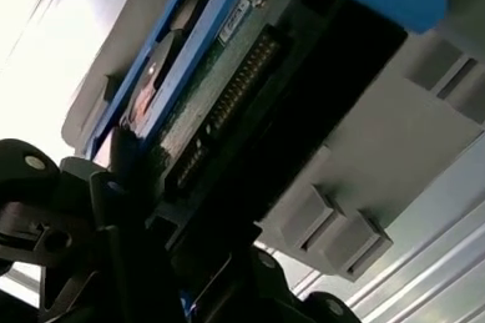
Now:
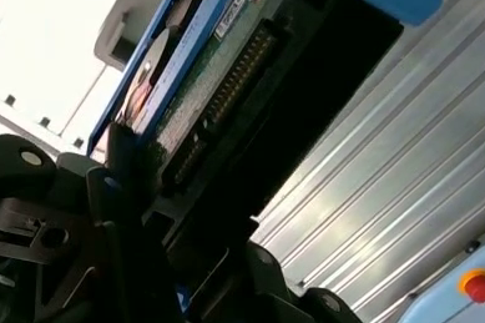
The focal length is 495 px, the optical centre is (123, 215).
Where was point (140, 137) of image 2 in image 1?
moved
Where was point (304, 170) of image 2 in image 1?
[382, 294]
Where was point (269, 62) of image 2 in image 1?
moved
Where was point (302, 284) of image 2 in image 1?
out of view
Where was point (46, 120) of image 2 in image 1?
out of view
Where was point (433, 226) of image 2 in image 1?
out of view
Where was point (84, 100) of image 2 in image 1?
hidden
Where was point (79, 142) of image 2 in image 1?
hidden
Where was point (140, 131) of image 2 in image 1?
moved
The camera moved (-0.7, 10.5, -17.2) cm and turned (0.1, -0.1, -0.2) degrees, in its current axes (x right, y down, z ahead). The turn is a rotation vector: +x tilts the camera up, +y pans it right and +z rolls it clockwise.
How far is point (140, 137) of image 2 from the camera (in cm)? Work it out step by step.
In image 1: it moved, so can't triangulate
Depth: about 15.9 cm
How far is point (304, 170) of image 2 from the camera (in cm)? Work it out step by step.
In image 1: (382, 294)
Lens distortion: small
With the camera's turn undone = (382, 294) rotated by (-0.1, 0.1, 0.2) degrees = (383, 296)
Parallax in y = 296 - 170 = 126 px
Pixels from centre = 296 - 215 = 81 px
Depth = (focal length * move down - pixels from centre * move ahead) / parallax = (495 * 10.5 - 81 * (-17.2)) / 126 = (5197.5 - (-1393.2)) / 126 = 6590.7 / 126 = 52.3 cm
